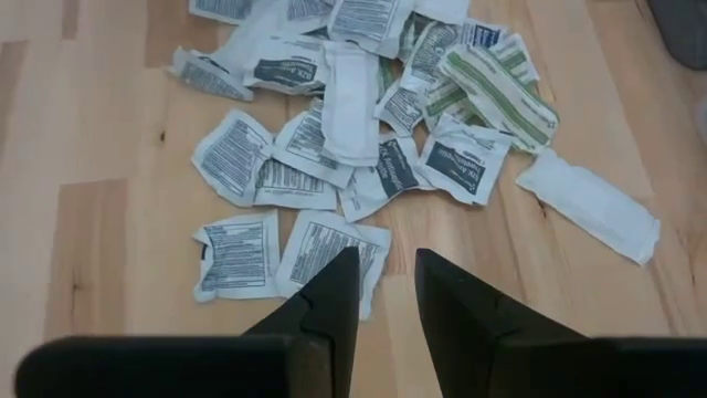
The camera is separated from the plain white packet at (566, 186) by 0.21 meters.
